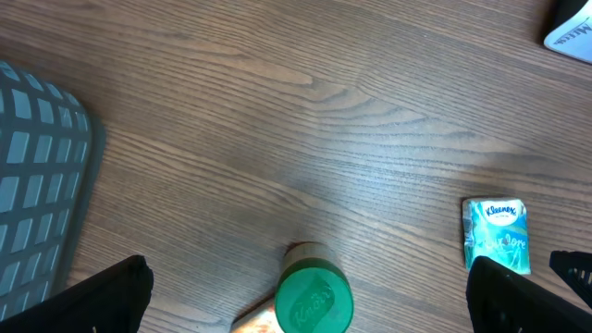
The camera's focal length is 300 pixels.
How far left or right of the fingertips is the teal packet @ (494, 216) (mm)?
right 198 mm

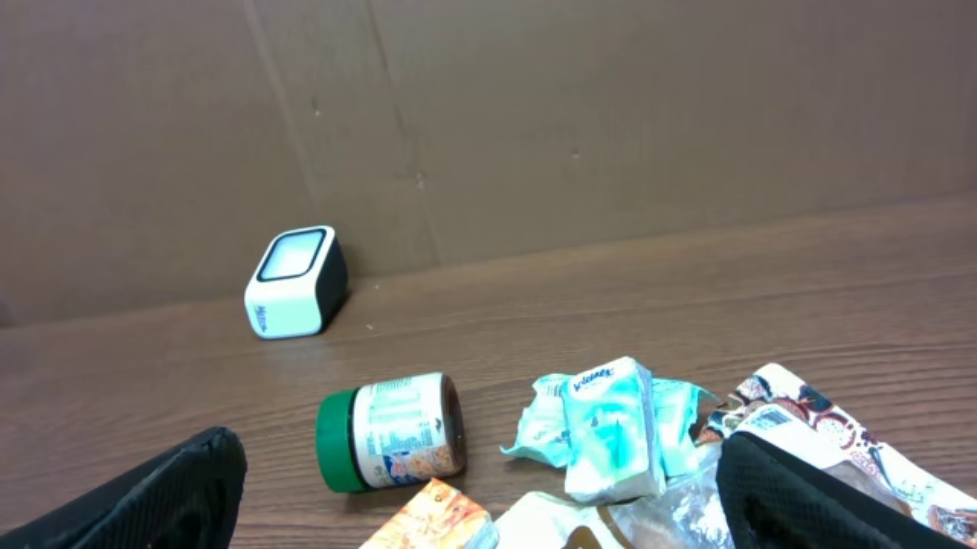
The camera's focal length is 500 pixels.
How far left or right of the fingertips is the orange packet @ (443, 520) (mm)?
left 23 mm

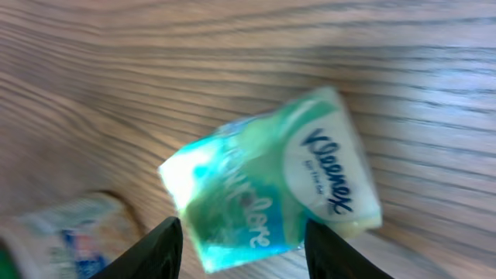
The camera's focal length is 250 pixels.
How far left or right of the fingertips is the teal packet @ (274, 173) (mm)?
right 10 mm

